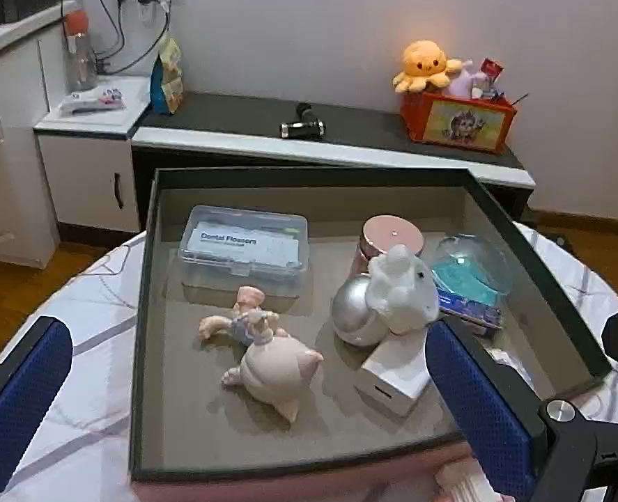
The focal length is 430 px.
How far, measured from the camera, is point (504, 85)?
132.8cm

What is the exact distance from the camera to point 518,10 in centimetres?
115.0

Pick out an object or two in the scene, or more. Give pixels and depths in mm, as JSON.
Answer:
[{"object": "pig figurine", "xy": [273, 365], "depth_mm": 223}, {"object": "white night light", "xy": [402, 289], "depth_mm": 237}, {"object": "dark tray", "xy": [144, 296], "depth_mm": 228}, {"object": "silver ball", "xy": [350, 310], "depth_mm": 266}]

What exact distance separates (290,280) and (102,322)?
5.24 inches

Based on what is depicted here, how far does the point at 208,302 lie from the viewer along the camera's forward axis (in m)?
0.293

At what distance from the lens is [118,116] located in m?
1.059

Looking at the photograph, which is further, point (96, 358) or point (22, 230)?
point (22, 230)

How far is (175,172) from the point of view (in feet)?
1.033

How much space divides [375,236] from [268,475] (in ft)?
0.571

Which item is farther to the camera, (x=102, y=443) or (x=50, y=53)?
(x=50, y=53)

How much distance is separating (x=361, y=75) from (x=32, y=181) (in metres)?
1.075

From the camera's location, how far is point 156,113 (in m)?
1.166

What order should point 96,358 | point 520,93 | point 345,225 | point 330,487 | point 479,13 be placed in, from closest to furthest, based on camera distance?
point 330,487, point 96,358, point 345,225, point 479,13, point 520,93

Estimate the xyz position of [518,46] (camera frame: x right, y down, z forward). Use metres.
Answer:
(0.748, -0.662, 1.235)

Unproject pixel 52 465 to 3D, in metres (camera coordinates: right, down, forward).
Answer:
(-0.133, 0.124, 0.184)

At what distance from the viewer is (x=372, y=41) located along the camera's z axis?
1.233 m

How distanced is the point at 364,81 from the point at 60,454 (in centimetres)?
134.9

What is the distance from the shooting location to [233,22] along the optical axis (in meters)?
1.178
